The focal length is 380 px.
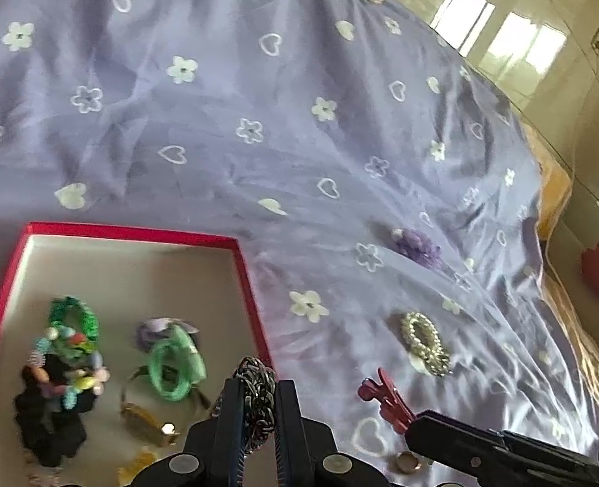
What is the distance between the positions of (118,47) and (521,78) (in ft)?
7.91

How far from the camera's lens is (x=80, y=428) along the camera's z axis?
18.1 centimetres

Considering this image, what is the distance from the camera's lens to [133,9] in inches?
15.78

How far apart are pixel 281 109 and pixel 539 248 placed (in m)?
0.74

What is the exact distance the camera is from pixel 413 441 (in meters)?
0.16

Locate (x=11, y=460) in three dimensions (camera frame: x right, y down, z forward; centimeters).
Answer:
(-17.6, 12.9, 15.4)

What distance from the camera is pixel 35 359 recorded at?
0.20 meters

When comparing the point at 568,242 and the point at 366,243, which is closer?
the point at 366,243

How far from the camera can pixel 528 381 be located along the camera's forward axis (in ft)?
1.57

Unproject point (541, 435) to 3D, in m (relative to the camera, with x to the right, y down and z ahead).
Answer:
(0.340, 0.242, 0.390)

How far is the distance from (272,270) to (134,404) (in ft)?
0.73

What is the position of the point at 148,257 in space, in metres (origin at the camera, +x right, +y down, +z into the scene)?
(-0.144, 0.011, 0.344)

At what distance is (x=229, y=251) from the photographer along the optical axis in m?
0.38

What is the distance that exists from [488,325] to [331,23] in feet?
1.80

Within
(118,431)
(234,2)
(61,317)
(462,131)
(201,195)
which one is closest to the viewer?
(118,431)

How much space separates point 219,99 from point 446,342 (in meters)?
0.46

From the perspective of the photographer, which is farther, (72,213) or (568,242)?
(568,242)

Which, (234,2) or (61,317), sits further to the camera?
(234,2)

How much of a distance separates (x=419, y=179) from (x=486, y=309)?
273mm

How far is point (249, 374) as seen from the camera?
0.12m

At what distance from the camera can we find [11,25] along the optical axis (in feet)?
1.04

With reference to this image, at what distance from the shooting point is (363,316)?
413mm

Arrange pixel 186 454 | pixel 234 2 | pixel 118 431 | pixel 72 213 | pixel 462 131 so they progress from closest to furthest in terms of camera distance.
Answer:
pixel 186 454
pixel 118 431
pixel 72 213
pixel 234 2
pixel 462 131
